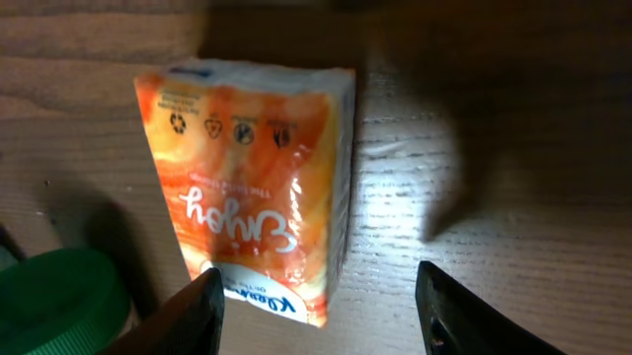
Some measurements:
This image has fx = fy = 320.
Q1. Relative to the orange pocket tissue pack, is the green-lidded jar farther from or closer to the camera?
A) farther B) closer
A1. A

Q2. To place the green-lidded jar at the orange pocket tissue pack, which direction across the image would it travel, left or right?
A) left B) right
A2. B

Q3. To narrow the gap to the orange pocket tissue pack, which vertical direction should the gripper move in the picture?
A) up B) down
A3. A

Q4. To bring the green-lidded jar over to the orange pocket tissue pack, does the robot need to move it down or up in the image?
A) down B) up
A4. B

